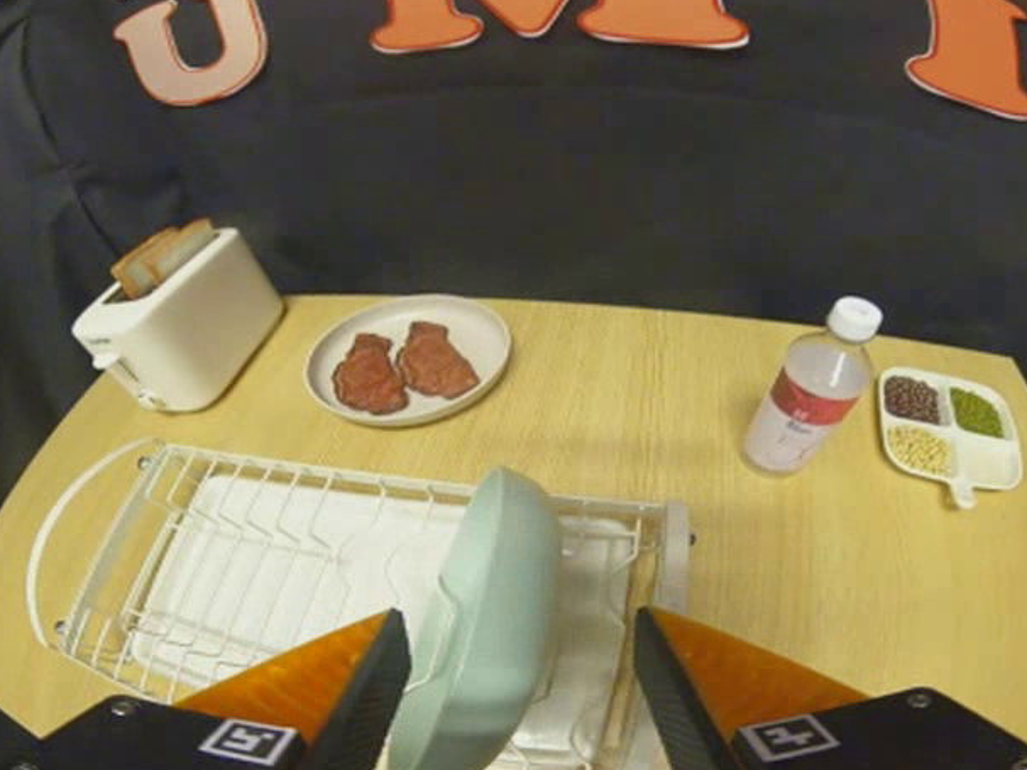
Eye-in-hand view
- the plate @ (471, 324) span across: 196 millimetres
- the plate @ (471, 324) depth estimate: 520 millimetres
